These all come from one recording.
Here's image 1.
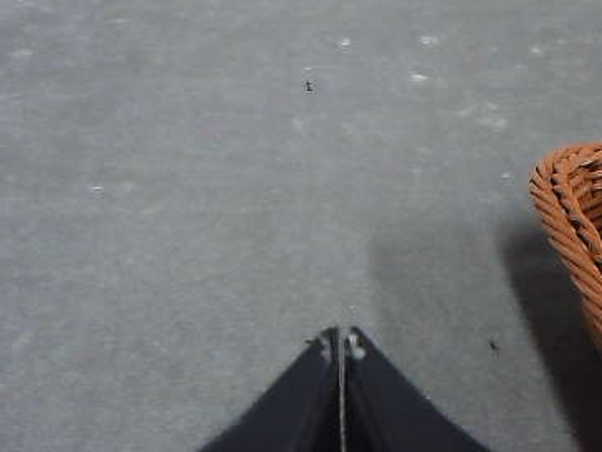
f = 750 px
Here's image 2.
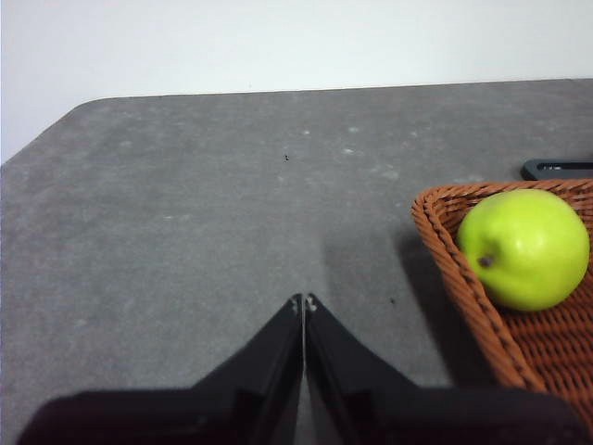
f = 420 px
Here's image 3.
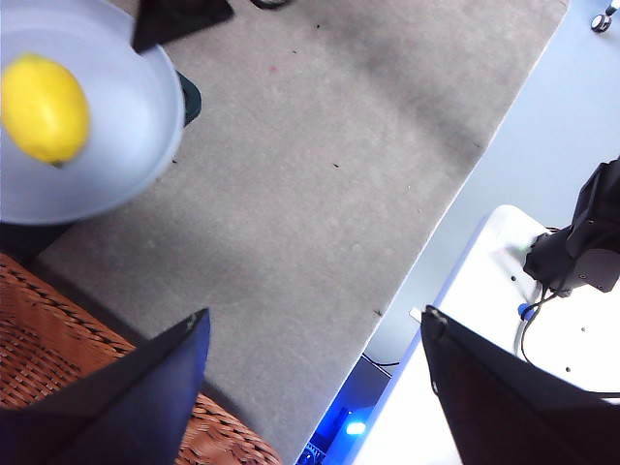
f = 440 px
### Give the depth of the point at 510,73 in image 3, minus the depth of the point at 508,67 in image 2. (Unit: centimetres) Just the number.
-15.6

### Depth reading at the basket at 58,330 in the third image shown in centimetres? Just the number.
32.3

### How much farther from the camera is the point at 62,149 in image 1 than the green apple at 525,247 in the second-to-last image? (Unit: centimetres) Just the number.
20.9

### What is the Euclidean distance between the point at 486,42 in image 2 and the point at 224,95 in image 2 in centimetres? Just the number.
45.5

